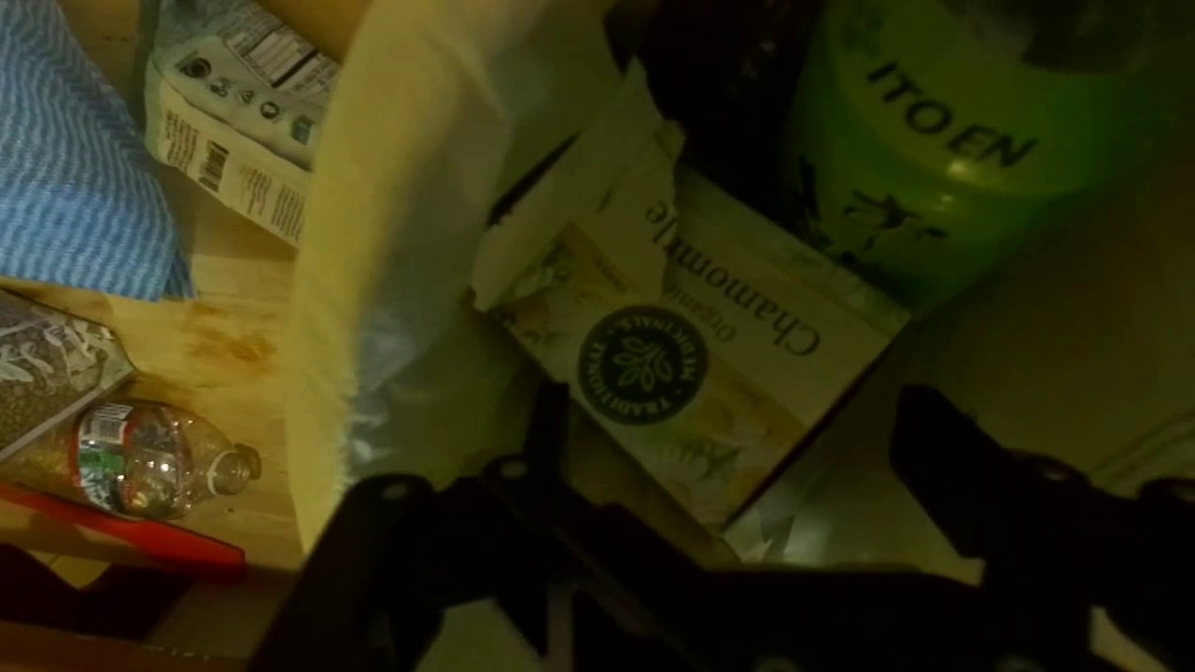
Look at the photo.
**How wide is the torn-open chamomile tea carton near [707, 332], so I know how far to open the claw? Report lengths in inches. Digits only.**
3.2

